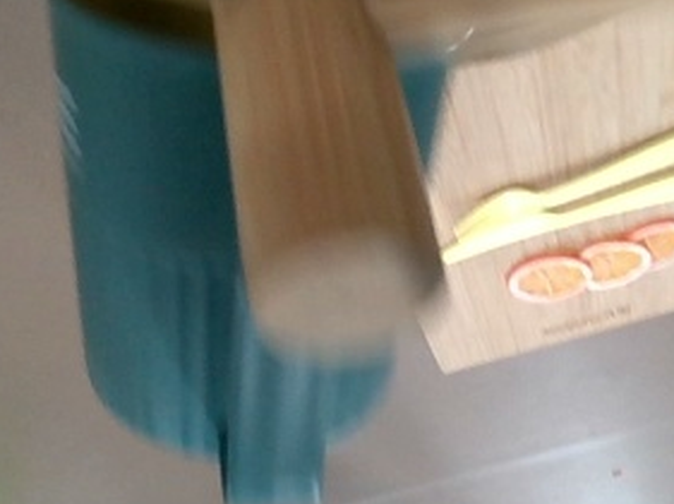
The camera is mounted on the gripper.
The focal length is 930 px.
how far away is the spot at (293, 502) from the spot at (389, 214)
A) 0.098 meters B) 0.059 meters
A)

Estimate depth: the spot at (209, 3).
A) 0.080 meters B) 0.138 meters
B)

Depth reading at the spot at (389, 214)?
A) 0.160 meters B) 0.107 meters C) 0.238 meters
B)

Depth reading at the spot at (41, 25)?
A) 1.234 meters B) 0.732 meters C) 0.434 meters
C)

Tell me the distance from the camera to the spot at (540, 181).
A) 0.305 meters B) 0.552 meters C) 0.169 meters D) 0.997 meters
B)

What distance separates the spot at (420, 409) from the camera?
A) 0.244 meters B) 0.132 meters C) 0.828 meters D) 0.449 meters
C)

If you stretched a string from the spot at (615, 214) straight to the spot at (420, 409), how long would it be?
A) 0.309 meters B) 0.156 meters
A)

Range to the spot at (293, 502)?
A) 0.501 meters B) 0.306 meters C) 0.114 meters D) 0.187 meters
D)

